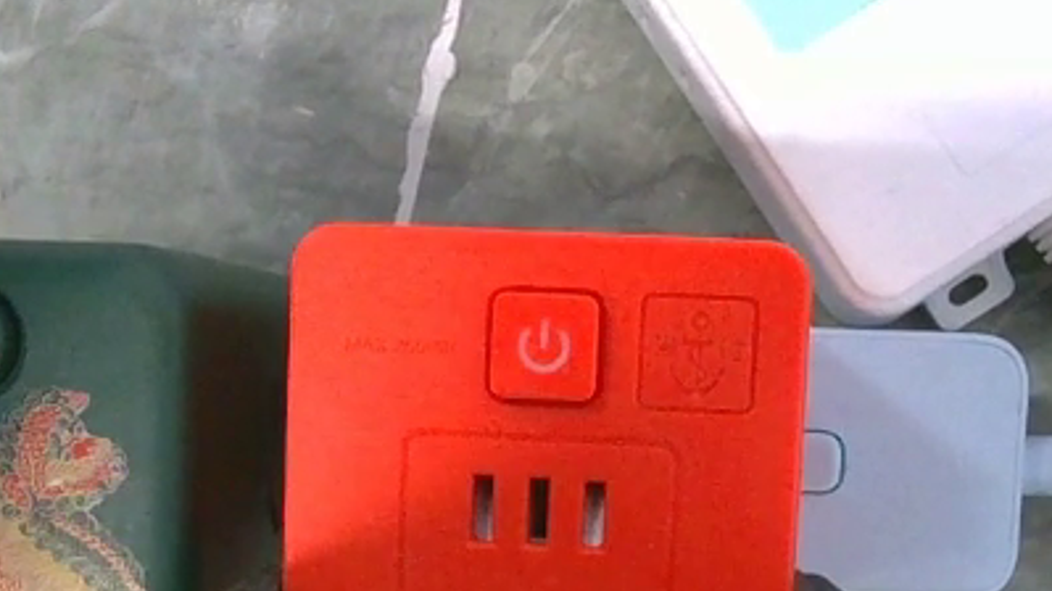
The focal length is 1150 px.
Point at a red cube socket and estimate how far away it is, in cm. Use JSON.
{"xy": [544, 386], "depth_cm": 12.8}
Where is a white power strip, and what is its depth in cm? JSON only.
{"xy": [947, 11], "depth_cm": 18.1}
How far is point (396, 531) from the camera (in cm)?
13.1
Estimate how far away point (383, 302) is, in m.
0.129
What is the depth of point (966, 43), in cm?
18.1
